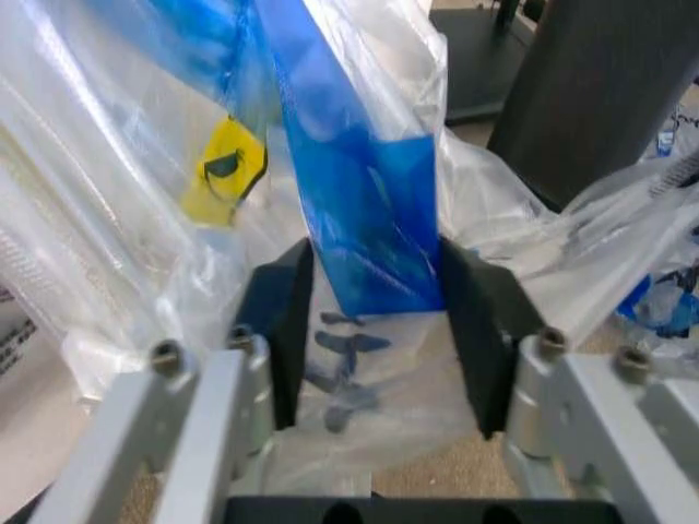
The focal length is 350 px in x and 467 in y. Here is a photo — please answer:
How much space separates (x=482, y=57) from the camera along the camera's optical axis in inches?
41.48

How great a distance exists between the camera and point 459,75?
3.207 ft

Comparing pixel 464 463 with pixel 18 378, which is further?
pixel 464 463

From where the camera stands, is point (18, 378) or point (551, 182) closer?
point (18, 378)

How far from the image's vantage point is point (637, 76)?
48.5cm

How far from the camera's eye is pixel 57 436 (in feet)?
1.115

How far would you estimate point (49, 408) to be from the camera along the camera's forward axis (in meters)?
0.318

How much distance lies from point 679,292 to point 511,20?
0.896 metres

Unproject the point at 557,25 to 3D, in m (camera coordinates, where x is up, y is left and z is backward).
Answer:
(0.268, -0.313, -0.528)

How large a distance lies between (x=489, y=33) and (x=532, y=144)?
2.315ft

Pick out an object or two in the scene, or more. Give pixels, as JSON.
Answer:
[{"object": "blue panel", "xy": [365, 217]}]

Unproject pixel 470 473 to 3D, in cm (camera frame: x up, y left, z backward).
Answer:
(-23.1, -18.0, -52.1)

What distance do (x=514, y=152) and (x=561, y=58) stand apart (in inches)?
5.10

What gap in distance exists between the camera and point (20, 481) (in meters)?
0.332

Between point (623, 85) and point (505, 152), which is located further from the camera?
point (505, 152)

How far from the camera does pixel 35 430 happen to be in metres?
0.318

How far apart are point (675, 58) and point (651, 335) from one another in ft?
1.233

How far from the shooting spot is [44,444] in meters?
0.333
